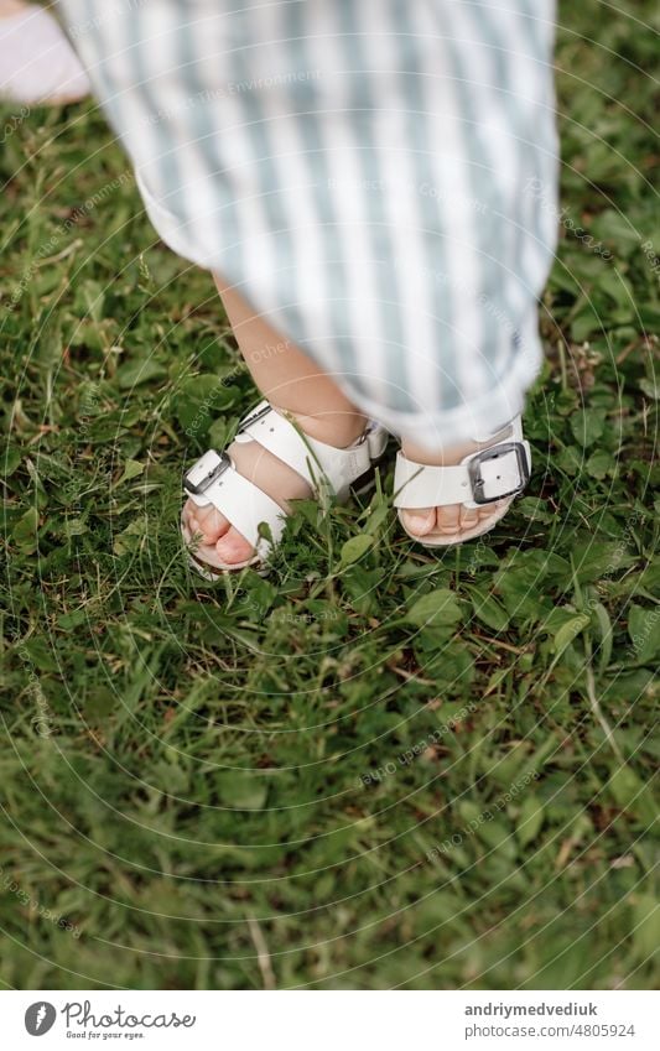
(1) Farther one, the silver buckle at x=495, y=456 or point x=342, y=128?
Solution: the silver buckle at x=495, y=456
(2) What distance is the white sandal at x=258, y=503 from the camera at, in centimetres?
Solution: 78.0cm
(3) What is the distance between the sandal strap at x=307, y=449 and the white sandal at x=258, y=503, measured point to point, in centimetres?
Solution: 3.4cm
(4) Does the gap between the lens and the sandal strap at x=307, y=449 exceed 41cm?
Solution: yes
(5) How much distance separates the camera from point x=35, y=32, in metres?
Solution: 1.019m
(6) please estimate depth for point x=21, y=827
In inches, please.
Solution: 28.5in
